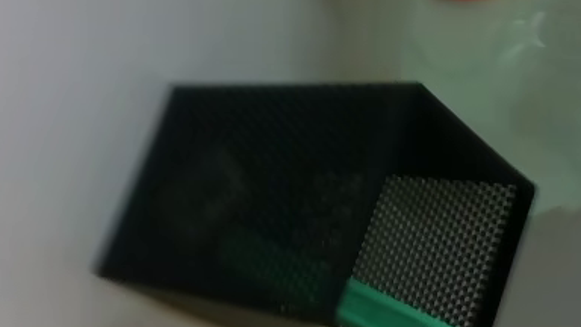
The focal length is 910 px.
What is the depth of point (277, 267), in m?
0.251
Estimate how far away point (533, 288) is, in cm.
46.7
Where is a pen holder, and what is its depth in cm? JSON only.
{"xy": [280, 193], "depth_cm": 26.1}
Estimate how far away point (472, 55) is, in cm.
43.6
